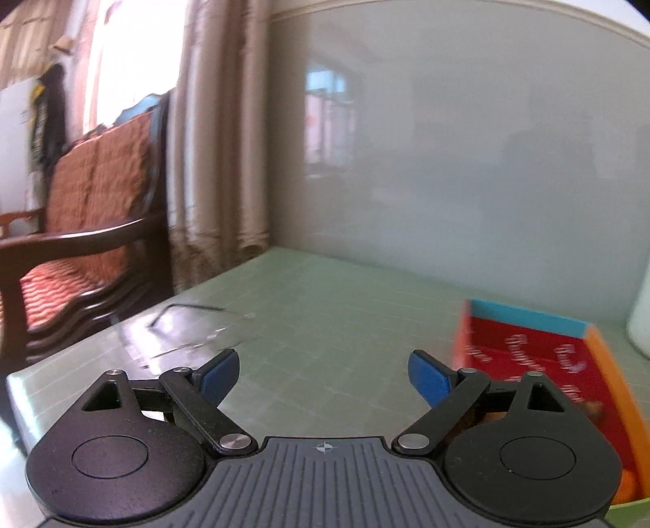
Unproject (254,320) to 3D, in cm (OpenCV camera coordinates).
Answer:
(-8.1, 4.6, 34.9)

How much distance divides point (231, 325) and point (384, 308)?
194 mm

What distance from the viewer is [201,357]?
27.5 centimetres

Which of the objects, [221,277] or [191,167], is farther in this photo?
[191,167]

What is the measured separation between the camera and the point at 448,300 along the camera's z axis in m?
0.41

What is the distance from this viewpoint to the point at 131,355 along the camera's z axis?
26.1 centimetres

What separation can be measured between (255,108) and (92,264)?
29.29 inches

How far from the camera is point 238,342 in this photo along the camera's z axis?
1.004 ft

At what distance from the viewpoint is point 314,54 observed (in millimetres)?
478

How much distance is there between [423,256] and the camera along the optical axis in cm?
51.0

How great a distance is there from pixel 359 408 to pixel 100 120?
185.6 cm

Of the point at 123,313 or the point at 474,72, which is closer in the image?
the point at 474,72

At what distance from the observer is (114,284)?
0.59 meters

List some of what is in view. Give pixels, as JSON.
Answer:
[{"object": "red box", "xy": [601, 357]}]

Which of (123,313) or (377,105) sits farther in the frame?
(123,313)

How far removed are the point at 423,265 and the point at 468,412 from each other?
0.47 m

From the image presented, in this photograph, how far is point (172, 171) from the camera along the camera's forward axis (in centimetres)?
52.6

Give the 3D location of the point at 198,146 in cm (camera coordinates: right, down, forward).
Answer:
(-24.0, -25.7, 50.0)
